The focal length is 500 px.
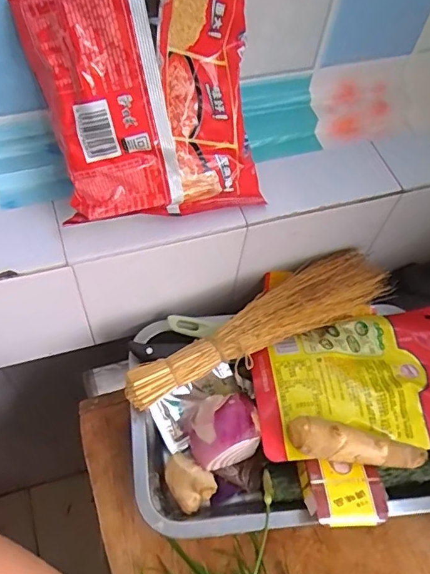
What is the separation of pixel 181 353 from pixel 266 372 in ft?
0.267

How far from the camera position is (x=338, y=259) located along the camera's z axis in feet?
1.632

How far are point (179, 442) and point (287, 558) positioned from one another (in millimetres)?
140

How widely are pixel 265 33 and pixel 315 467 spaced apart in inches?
14.27

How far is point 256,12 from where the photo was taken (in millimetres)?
403

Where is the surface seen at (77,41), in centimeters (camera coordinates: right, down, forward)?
(-8.9, -15.8, 32.5)

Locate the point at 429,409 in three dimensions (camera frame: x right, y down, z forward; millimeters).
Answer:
(194, 113, 457)

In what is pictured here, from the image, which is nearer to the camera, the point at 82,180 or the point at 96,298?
the point at 82,180

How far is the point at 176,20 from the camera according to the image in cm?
33.8

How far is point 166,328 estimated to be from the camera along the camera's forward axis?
0.497 metres

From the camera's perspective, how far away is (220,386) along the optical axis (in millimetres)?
478

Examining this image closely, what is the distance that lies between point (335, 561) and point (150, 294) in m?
0.291

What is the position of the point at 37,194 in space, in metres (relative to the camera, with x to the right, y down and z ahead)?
(-0.152, -0.078, 0.421)

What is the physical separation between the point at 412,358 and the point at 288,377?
0.127m

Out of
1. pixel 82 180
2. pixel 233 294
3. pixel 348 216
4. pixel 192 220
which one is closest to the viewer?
pixel 82 180

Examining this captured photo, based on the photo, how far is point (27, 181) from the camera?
16.45 inches

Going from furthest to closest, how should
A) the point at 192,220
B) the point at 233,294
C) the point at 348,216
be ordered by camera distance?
the point at 233,294 > the point at 348,216 > the point at 192,220

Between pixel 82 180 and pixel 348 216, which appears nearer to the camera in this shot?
pixel 82 180

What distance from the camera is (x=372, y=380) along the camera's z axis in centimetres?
45.6

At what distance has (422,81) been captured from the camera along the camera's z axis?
0.492 metres

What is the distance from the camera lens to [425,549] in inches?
17.60

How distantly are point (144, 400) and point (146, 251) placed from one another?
0.429ft
